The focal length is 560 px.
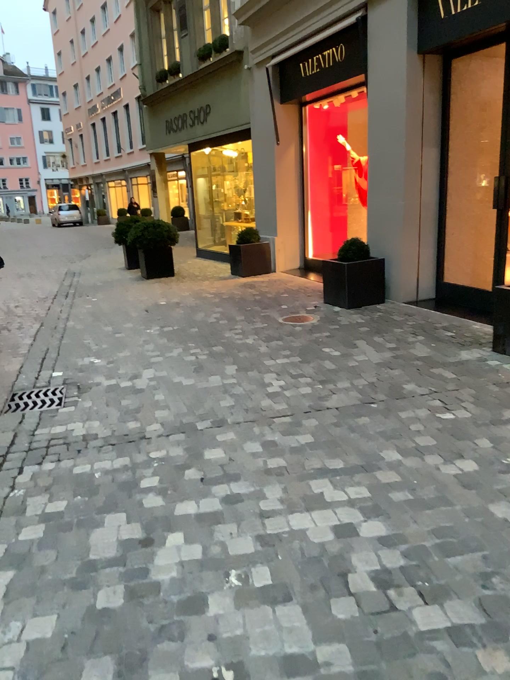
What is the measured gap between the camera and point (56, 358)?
16.0 feet

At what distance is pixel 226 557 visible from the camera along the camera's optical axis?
205 centimetres

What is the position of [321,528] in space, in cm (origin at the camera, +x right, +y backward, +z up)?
(26, -219, -76)

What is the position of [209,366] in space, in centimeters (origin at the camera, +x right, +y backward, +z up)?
(-34, -435, -26)

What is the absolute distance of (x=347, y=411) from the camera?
334 centimetres

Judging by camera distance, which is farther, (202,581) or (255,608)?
(202,581)

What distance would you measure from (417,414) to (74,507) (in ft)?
6.28

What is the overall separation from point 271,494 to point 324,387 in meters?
1.39

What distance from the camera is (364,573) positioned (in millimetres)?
1916

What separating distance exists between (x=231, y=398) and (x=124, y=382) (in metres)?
0.92

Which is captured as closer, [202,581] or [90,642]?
[90,642]

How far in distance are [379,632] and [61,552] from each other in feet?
3.96

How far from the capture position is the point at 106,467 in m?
2.83

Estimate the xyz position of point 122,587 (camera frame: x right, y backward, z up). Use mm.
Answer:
(-450, -1925, -869)

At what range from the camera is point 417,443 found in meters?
2.87

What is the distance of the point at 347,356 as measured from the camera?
4.40 m

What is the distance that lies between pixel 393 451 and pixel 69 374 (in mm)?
2697

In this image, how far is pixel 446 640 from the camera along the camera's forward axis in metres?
1.62

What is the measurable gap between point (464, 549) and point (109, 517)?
4.61 ft

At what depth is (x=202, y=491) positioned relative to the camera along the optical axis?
2.53 meters
